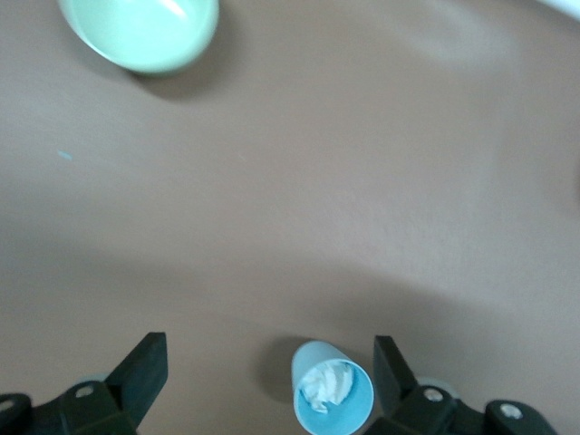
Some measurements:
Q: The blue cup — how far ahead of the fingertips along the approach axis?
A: 16.8 centimetres.
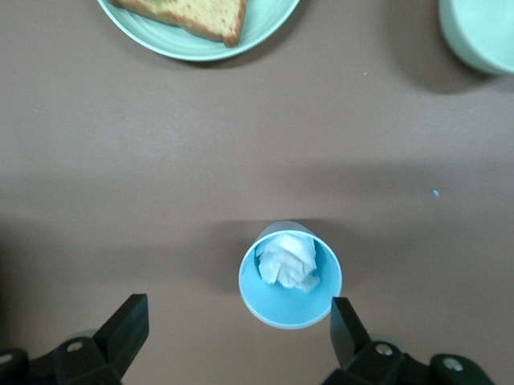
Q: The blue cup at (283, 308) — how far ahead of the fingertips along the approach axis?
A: 9.9 centimetres.
